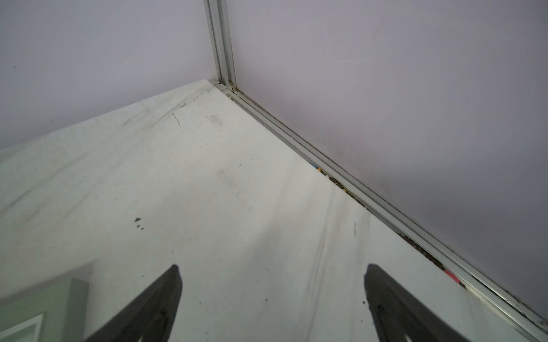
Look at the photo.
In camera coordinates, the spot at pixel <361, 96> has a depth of 247 mm.
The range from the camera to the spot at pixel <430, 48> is 172 mm.
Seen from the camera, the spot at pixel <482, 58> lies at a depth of 151 mm.
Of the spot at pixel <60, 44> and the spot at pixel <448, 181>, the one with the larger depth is the spot at pixel <60, 44>.
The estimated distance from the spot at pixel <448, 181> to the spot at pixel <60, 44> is 553 mm.
